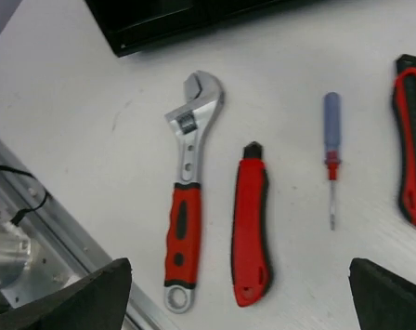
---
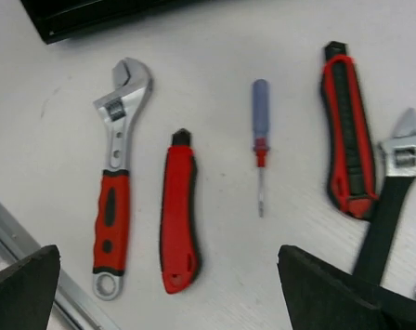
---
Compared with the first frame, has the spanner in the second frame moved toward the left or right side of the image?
Left.
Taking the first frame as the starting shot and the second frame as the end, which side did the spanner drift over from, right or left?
Right.
